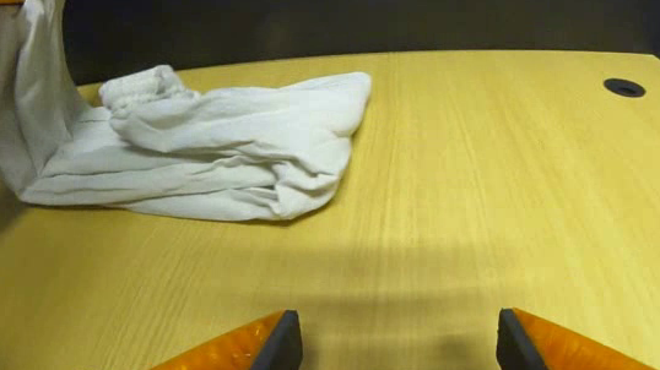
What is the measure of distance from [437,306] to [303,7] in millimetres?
434

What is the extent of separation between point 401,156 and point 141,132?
0.22 m

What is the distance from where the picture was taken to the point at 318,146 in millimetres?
297

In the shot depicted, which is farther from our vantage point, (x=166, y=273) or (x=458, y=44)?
(x=458, y=44)

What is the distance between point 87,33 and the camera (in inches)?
19.59

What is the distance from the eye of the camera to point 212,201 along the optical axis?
0.30 m

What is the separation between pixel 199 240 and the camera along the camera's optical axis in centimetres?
28.1

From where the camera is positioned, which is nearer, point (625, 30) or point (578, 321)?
point (578, 321)

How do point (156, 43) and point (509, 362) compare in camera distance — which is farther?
point (156, 43)

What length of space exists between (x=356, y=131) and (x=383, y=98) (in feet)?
0.23

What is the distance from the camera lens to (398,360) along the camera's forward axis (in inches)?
7.29

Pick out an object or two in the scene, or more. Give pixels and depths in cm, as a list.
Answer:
- wooden table (584, 213): 23.4 cm
- white trousers (191, 152): 30.7 cm

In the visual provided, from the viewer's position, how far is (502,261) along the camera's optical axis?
0.22 meters

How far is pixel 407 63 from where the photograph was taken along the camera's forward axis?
0.48 m

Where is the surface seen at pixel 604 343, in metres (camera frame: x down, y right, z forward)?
(0.104, 0.142, 0.158)

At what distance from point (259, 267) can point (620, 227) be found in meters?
0.25

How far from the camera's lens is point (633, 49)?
434mm

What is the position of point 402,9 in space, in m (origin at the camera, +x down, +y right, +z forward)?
(-0.255, 0.088, 0.450)
